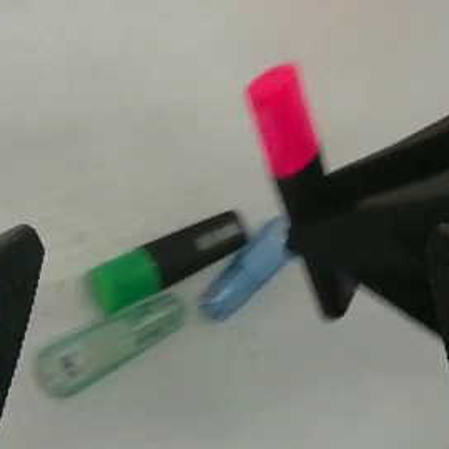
Can I get the width of the green highlighter at [127, 280], in meters?
0.025 m
Judging from the image, how far is the green highlighter at [127, 280] from the blue highlighter at [256, 263], in meters?
0.086 m
